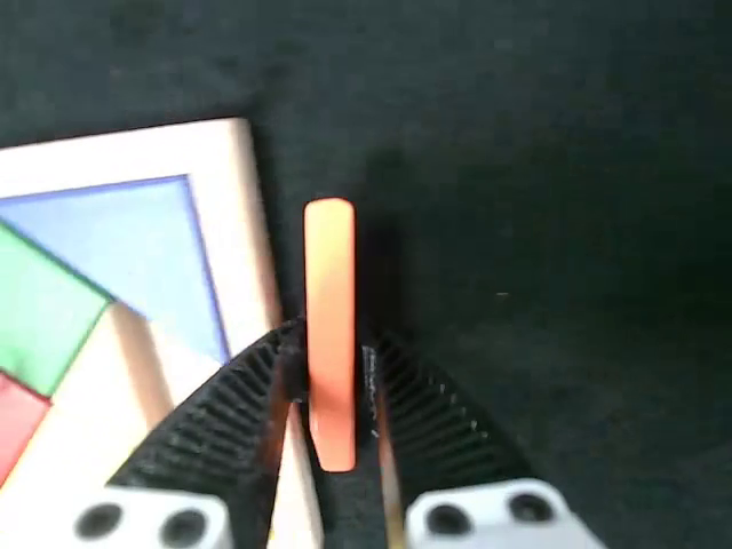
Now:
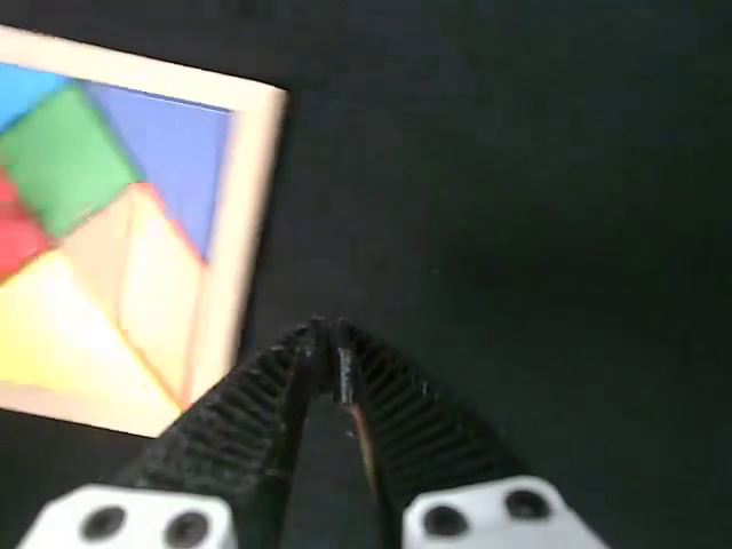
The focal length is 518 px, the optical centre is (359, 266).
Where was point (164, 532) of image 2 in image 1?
on the gripper
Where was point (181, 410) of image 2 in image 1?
hidden
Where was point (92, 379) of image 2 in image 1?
hidden
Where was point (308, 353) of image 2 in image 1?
on the gripper
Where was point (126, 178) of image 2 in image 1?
[98, 301]
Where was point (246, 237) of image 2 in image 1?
[267, 321]
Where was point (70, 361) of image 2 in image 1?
hidden
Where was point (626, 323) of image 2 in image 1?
out of view
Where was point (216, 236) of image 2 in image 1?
[231, 331]
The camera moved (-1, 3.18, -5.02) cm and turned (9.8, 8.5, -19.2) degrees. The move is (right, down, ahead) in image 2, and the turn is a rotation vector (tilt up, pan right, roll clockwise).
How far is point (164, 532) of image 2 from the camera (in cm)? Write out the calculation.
In image 1: it moves with the camera, so can't triangulate
Depth ≈ 7.2 cm
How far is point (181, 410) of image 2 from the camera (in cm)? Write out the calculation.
In image 1: hidden, so can't triangulate
Depth ≈ 17.8 cm
